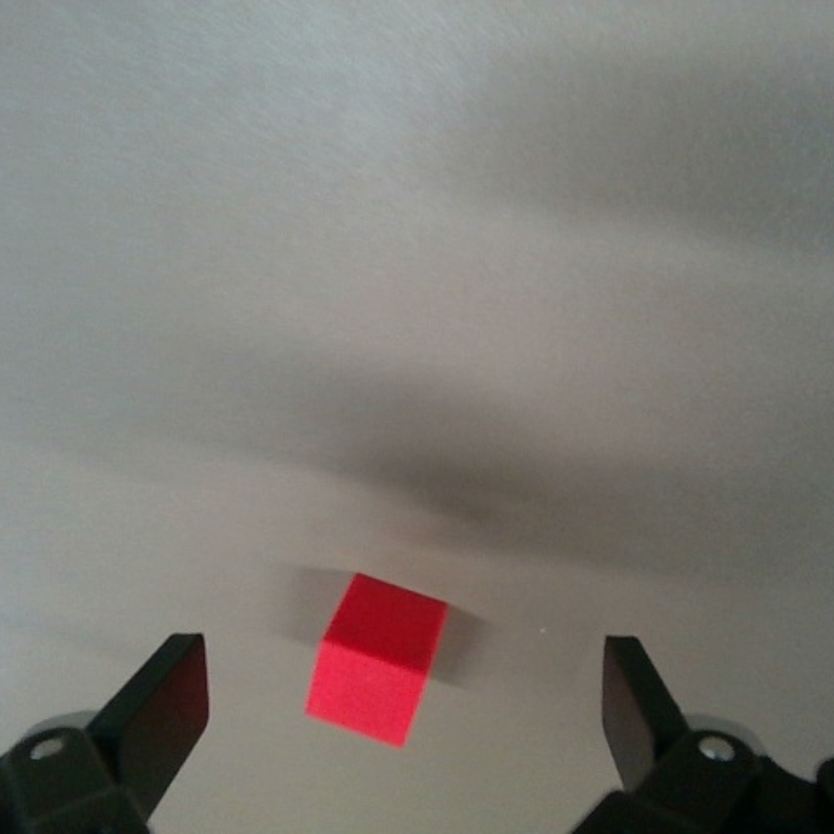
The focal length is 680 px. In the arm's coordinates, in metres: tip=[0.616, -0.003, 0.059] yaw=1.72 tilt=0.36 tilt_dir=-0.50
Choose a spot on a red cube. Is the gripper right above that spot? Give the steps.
Red cube: at (379, 643)
Going straight down, the gripper lands at: (453, 557)
Gap right in the picture ~ -0.019 m
Gap up in the picture ~ -0.020 m
Picture right, in the arm's axes = (cos(yaw), sin(yaw)) = (cos(1.72), sin(1.72)) = (-0.149, 0.989)
Picture up, in the arm's axes = (-sin(yaw), cos(yaw)) = (-0.989, -0.149)
Move = gap right * picture right + gap up * picture up = -0.019 * (-0.149, 0.989) + (-0.020) * (-0.989, -0.149) = (0.023, -0.016) m
Goal = tip + move = (0.616, -0.003) + (0.023, -0.016) = (0.639, -0.019) m
Length of the move = sqrt(0.023**2 + (-0.016)**2) = 0.028 m
Lined up (within 0.02 m)? 0.028 >= 0.02, so no
